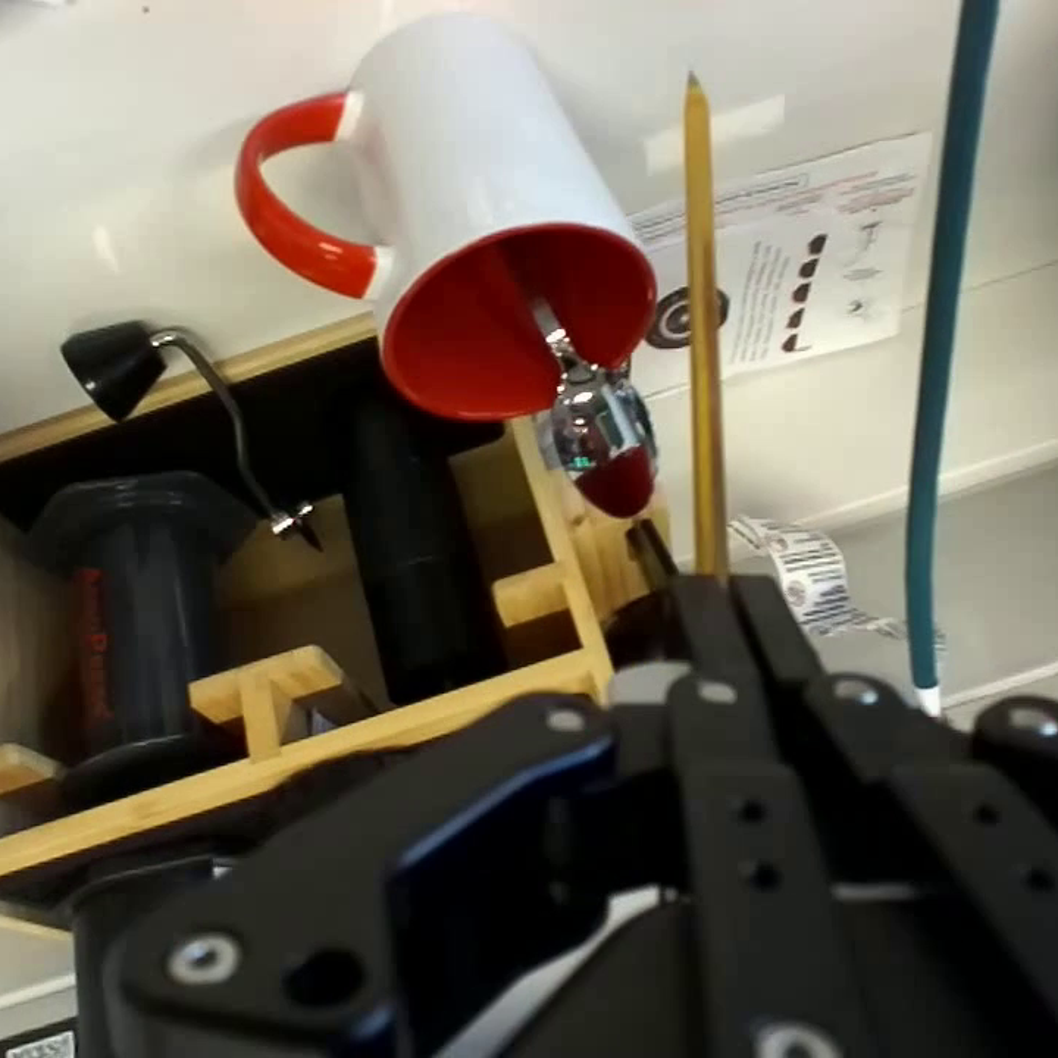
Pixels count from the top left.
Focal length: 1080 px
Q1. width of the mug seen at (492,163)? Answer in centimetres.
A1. about 8.9 cm

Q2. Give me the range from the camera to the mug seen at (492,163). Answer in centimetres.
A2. about 32.3 cm

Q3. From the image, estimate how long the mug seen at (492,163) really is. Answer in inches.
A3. about 5.0 in

